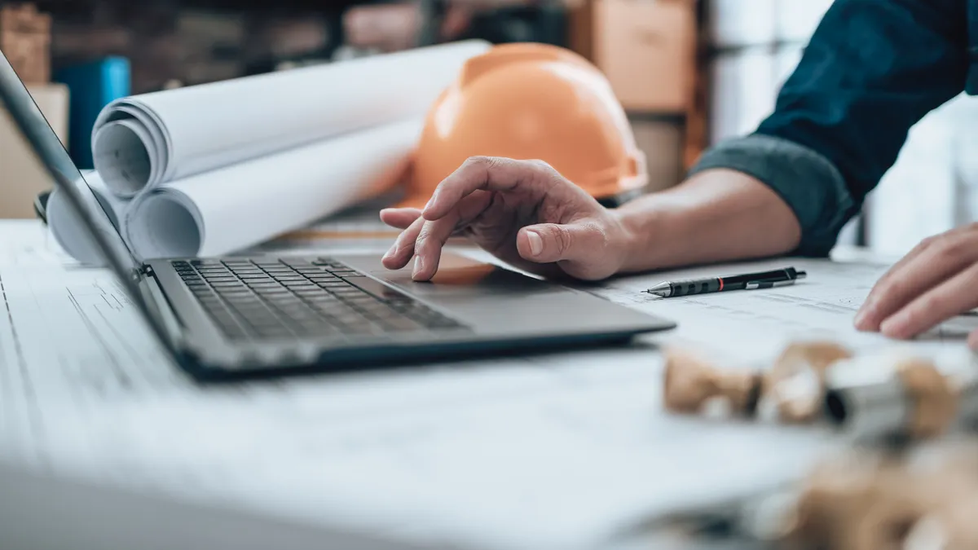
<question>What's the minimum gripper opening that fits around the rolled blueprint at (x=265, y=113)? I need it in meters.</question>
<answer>0.09 m</answer>
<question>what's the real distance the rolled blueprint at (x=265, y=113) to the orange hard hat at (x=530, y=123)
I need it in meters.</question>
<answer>0.31 m</answer>
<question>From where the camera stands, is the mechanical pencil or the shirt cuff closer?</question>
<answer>the mechanical pencil</answer>
